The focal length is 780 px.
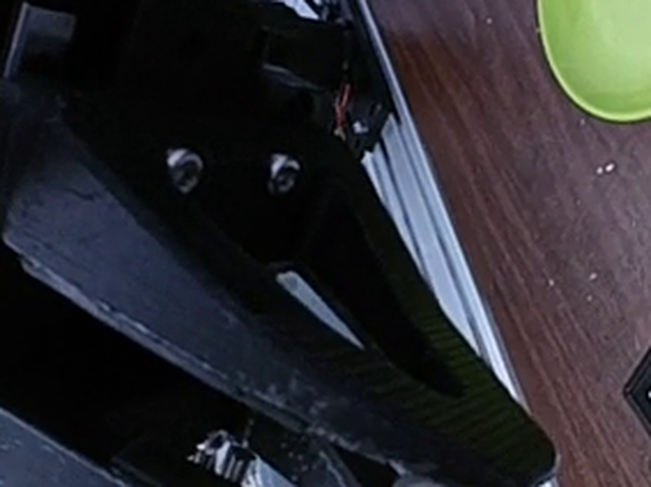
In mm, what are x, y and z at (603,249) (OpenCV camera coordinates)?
(127, 3, 343)

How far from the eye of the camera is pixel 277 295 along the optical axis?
0.096 meters

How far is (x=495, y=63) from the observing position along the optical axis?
1.449 feet

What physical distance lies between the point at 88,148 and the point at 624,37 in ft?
0.963

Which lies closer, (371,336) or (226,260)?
(226,260)

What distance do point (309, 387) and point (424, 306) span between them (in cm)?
3.2

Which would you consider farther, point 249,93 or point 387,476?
point 249,93

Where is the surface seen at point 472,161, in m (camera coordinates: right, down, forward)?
(0.088, -0.049, 0.462)

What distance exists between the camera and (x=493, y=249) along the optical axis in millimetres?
436

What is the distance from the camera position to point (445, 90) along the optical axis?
0.500 meters

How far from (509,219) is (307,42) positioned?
0.297 metres

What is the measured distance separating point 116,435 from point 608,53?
0.967ft

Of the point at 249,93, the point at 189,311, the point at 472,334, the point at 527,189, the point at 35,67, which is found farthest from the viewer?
the point at 472,334

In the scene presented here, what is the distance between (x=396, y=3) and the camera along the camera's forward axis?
23.02 inches

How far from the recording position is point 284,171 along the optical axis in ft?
0.409

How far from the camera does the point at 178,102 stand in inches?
4.70

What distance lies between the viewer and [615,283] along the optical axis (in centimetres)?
33.4

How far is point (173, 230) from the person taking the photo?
0.094 meters

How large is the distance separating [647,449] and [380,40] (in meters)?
0.408

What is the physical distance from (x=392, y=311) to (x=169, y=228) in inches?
1.48

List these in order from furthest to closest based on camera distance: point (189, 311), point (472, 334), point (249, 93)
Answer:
point (472, 334) > point (249, 93) > point (189, 311)

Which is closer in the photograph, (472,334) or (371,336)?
(371,336)

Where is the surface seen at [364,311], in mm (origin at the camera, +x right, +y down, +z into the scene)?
(6, 10, 121)
